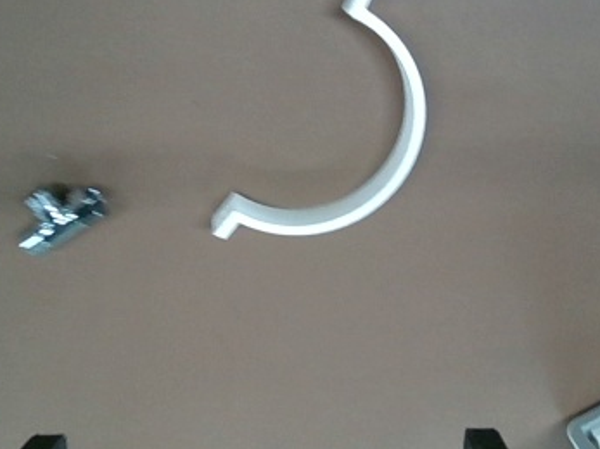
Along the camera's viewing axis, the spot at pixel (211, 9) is 40.8 cm out.
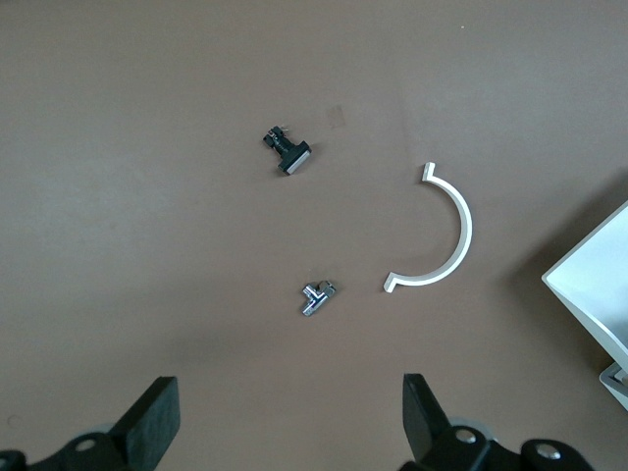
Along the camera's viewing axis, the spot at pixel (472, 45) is 53.0 cm out.
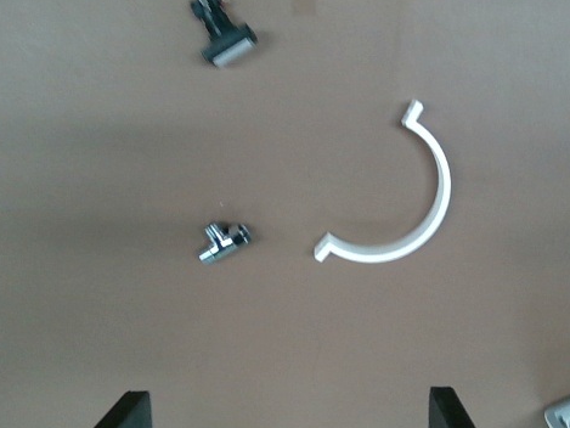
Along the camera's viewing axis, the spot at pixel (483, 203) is 49.9 cm out.
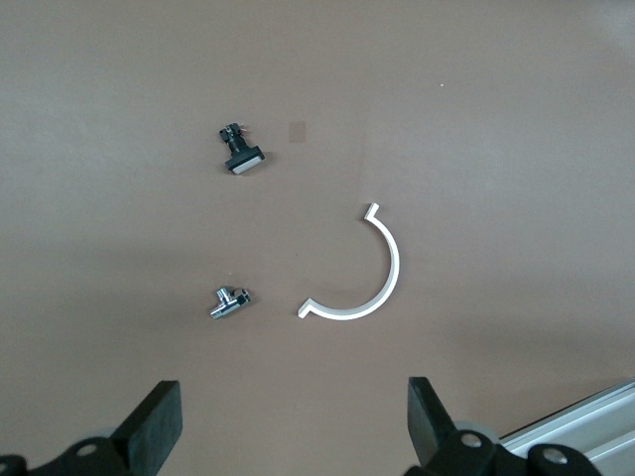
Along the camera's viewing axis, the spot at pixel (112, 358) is 56.6 cm out.
